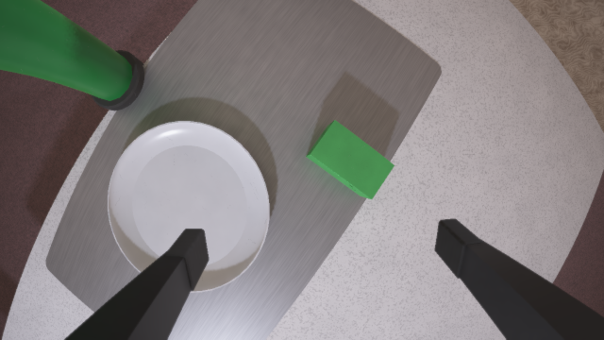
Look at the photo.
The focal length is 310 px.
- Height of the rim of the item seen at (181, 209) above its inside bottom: 2cm
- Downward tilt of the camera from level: 85 degrees
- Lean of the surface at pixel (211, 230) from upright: 90 degrees
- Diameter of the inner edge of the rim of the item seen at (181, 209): 23cm
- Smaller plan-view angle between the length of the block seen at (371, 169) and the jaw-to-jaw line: 37 degrees
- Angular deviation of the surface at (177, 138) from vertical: 67 degrees
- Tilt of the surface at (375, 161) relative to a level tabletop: 0 degrees
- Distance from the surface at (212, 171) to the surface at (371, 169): 21cm
